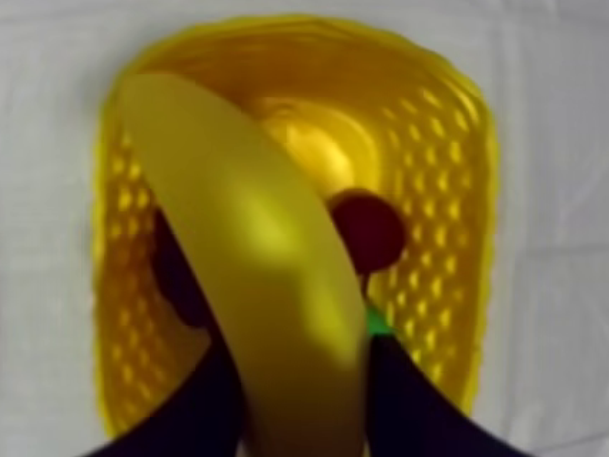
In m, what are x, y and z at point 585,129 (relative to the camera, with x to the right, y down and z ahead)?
(0.199, -0.071, 0.353)

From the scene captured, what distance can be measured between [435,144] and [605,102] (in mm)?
171

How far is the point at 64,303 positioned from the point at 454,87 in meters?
0.25

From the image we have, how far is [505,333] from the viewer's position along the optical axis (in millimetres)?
357

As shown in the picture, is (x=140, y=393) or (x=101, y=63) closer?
(x=140, y=393)

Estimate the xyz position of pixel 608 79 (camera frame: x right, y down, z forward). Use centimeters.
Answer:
(22.2, -11.1, 35.3)

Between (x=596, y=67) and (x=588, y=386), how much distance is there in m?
0.24

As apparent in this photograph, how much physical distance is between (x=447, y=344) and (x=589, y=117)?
0.675 ft

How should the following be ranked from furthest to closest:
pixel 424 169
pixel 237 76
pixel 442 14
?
1. pixel 442 14
2. pixel 424 169
3. pixel 237 76

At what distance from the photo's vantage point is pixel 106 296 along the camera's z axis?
0.22m

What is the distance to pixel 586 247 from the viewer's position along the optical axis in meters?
0.36

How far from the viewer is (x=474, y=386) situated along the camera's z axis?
9.95 inches

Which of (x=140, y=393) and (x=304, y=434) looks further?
(x=140, y=393)

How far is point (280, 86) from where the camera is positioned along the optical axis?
1.003 feet

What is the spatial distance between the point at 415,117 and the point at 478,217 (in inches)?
2.70

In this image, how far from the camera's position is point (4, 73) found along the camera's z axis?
29.8 cm

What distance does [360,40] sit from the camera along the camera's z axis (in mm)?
231

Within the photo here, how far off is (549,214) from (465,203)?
124 millimetres

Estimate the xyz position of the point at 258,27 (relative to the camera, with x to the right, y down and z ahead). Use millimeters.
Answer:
(-20, -84, 222)

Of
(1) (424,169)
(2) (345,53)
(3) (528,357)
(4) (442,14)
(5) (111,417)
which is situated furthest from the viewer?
(3) (528,357)

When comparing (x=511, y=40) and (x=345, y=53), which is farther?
(x=511, y=40)

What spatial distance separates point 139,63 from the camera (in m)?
0.22

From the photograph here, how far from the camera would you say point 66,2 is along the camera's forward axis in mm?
300
